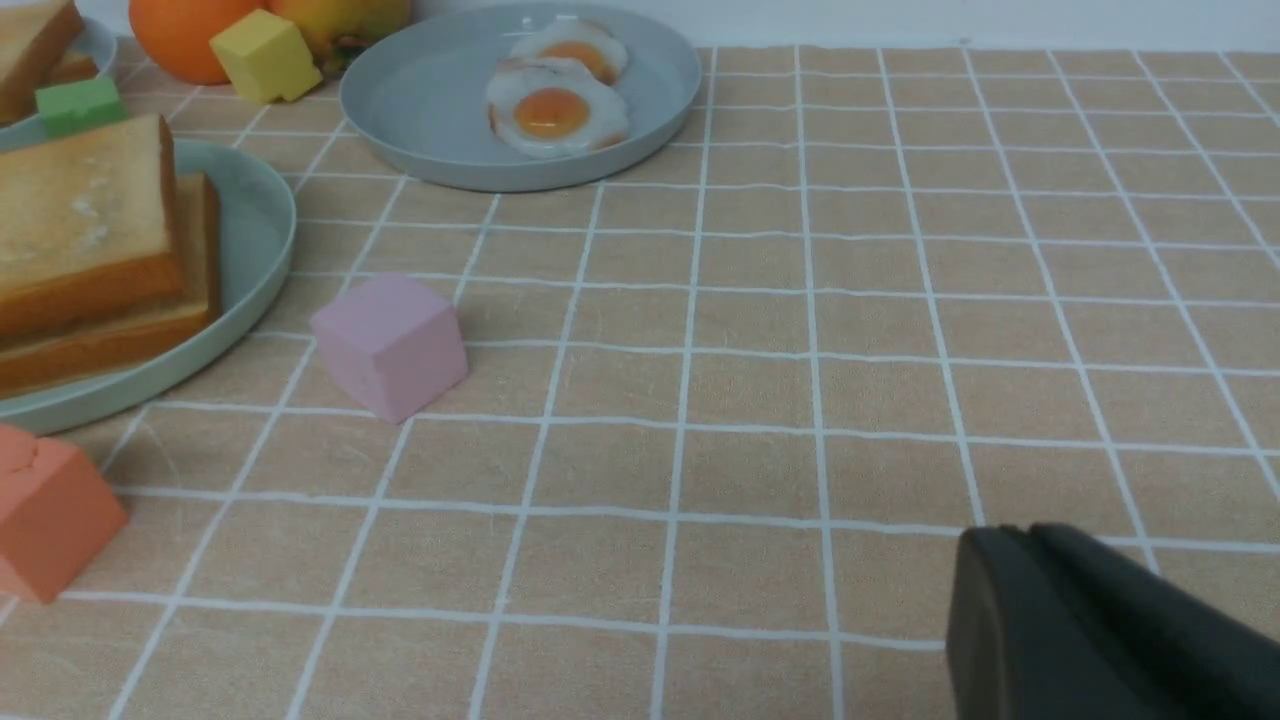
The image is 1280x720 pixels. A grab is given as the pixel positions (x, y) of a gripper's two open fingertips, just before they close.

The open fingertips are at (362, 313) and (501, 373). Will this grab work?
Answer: Yes

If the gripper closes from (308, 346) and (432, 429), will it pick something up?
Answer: Yes

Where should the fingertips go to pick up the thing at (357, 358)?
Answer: [[302, 431], [476, 305]]

